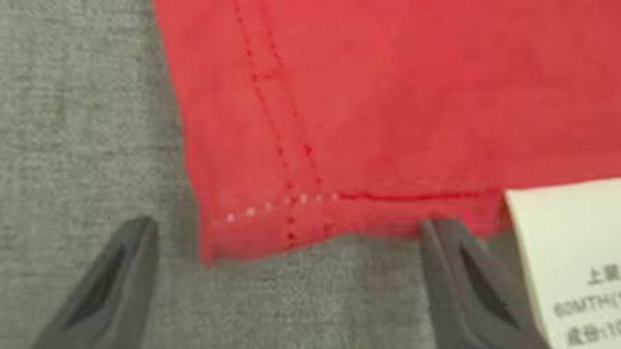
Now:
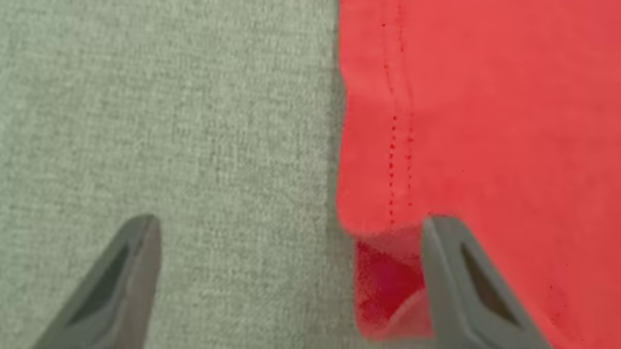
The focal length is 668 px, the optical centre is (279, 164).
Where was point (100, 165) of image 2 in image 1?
out of view
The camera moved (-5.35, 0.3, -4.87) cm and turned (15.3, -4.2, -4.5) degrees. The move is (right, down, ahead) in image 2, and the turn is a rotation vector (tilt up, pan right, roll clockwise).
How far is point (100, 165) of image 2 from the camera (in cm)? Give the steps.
In image 1: out of view, so can't triangulate
Estimated depth ≈ 14.5 cm
